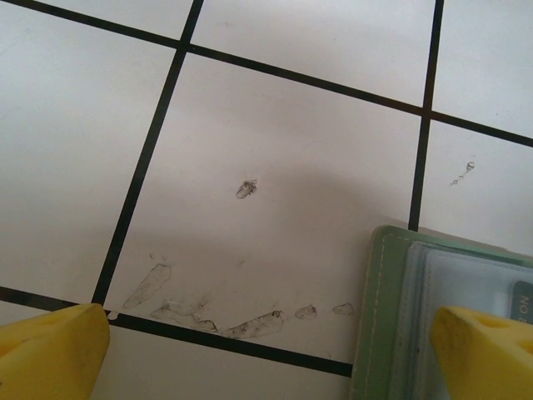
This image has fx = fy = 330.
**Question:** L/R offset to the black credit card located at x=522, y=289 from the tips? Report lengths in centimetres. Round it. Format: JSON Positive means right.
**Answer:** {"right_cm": 9}

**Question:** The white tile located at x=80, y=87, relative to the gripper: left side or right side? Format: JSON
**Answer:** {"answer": "left"}

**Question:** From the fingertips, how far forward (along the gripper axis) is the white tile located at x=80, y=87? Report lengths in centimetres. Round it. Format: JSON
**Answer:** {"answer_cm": 5}

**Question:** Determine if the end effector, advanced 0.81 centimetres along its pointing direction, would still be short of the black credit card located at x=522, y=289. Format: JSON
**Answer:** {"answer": true}

